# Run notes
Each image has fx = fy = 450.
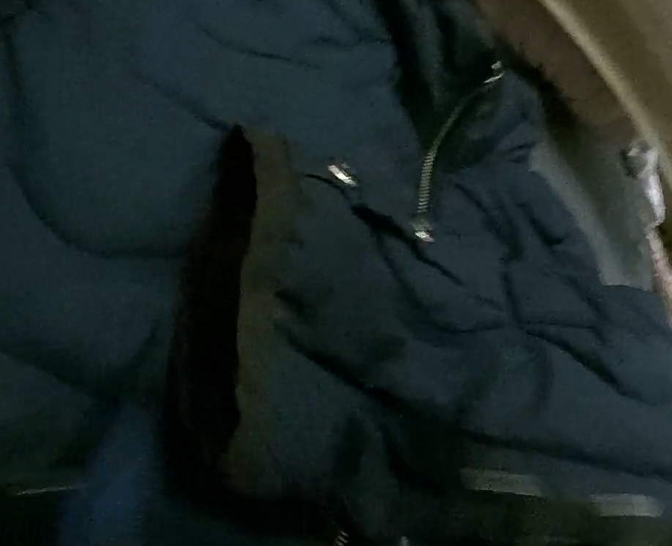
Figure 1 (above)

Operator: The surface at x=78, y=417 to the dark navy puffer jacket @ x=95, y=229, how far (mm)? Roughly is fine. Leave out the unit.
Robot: 46
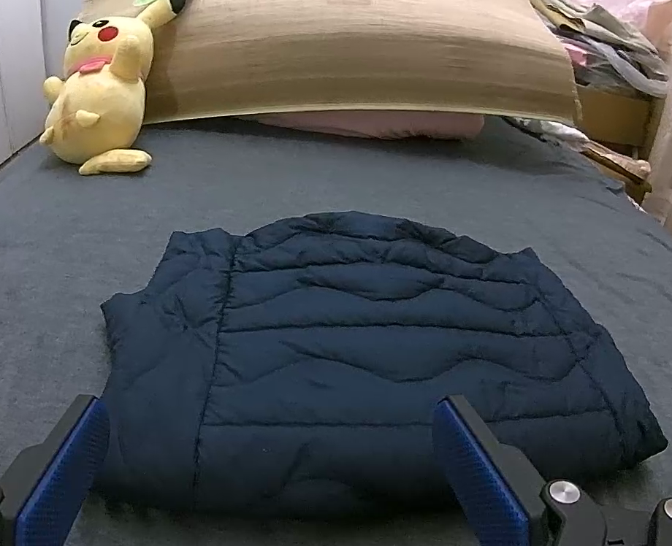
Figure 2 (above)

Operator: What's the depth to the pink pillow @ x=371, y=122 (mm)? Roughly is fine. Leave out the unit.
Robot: 943
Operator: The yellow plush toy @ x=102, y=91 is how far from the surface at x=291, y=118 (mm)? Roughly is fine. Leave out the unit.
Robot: 408
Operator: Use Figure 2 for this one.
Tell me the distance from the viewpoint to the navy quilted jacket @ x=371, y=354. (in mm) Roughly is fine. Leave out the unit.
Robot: 372
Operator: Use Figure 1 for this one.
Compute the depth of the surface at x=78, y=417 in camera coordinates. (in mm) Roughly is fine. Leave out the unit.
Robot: 91
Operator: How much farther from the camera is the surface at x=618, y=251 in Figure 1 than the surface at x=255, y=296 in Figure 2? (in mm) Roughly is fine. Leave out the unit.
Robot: 85
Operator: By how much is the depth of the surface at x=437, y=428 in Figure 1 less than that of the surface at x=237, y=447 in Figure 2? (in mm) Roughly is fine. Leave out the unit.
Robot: 140
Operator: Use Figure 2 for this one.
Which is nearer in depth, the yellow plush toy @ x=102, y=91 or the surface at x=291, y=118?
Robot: yellow plush toy @ x=102, y=91
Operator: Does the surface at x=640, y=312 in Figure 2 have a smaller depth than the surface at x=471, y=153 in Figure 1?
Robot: Nope.
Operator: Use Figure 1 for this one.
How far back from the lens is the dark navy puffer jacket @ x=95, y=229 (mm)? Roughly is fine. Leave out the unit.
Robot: 98
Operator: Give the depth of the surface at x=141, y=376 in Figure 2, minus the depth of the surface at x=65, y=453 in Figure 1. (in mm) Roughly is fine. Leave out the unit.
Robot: 235
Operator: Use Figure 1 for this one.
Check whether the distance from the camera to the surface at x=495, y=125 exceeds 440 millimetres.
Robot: Nope.
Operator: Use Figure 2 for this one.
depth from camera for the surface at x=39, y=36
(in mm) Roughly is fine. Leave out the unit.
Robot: 1530
